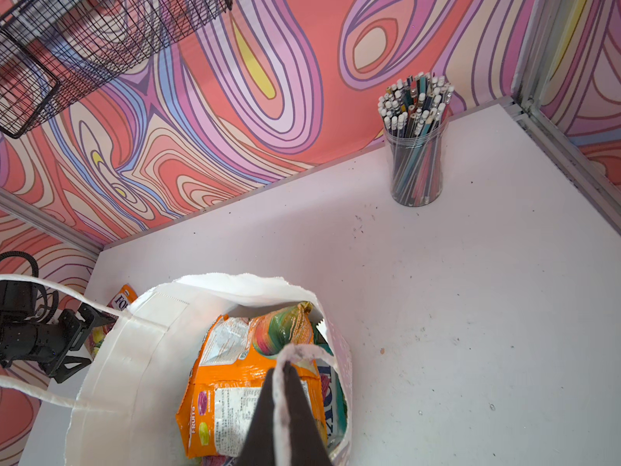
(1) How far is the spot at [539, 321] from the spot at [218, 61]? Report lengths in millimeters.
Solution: 607 mm.
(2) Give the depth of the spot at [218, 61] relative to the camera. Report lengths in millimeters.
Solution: 458 mm.
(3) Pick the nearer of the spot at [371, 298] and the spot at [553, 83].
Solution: The spot at [371, 298].
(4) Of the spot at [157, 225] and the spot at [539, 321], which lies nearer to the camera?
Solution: The spot at [539, 321].
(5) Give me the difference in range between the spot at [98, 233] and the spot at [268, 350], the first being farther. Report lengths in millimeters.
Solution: 525 mm.
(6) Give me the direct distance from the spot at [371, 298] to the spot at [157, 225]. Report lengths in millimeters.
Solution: 666 mm.
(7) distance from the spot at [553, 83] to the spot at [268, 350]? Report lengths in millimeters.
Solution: 645 mm.
